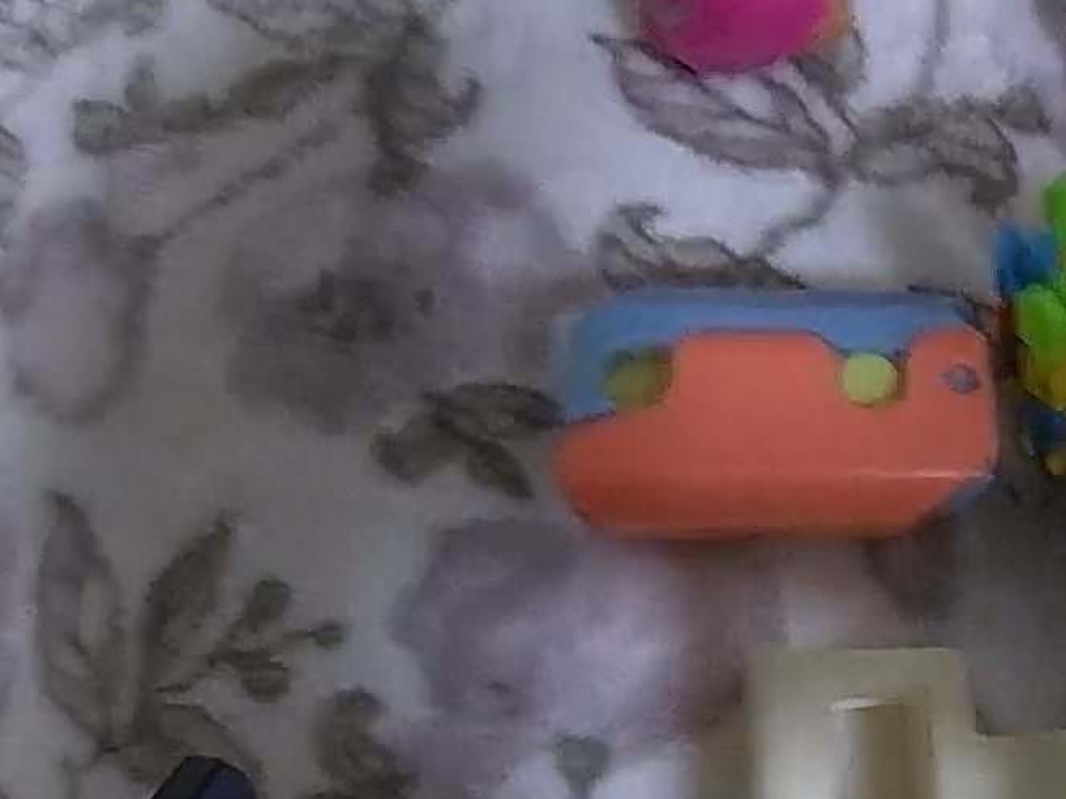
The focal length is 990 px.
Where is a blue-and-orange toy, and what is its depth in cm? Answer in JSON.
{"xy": [718, 413], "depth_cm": 15.2}
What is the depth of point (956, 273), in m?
0.18
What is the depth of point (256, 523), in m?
0.17
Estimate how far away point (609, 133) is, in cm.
19.3
